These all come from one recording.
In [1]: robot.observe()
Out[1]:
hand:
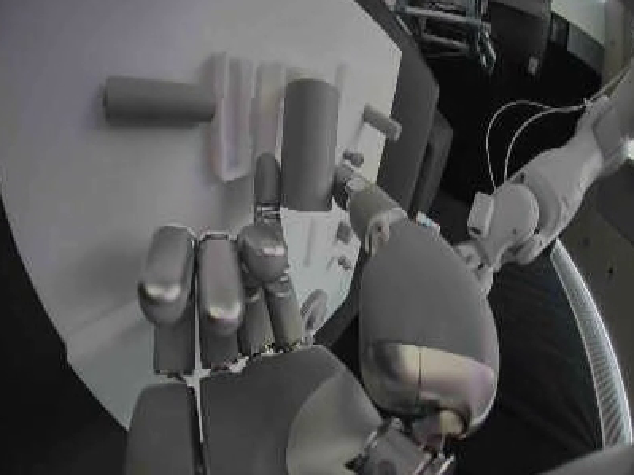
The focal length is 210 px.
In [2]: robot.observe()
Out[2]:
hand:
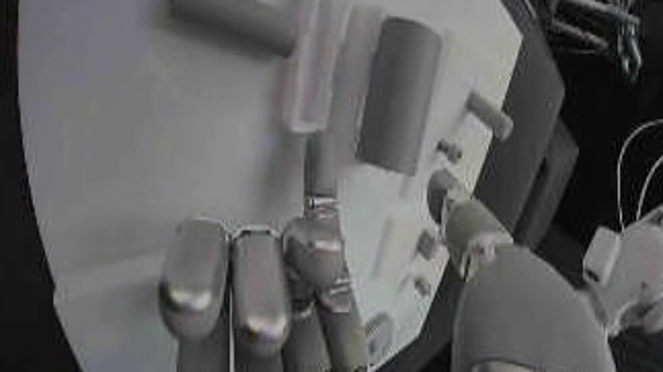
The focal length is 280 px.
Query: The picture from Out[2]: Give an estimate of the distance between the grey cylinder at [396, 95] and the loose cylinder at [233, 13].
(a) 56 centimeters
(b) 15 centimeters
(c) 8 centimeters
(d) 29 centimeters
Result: (c)
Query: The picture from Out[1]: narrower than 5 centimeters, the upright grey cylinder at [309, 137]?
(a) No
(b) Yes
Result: (b)
